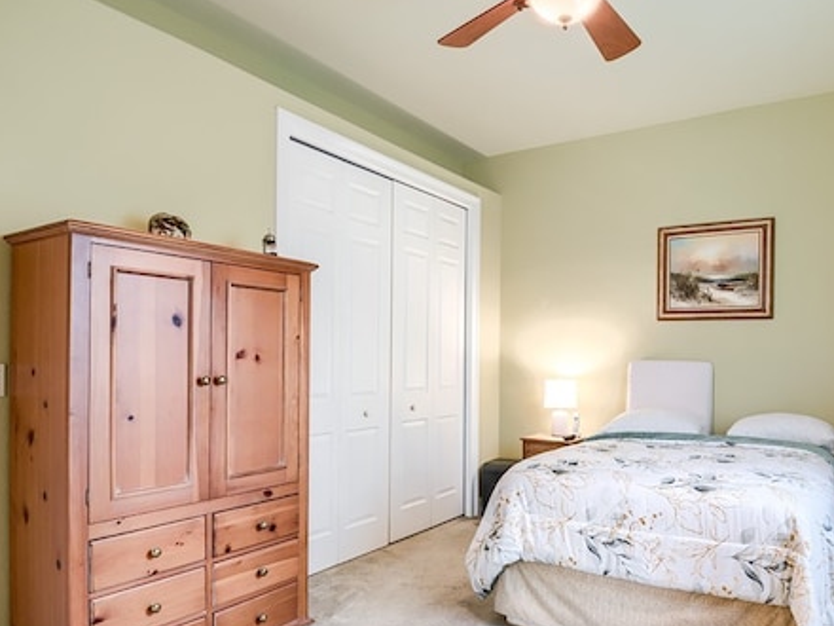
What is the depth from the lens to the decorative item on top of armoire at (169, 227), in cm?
233.6
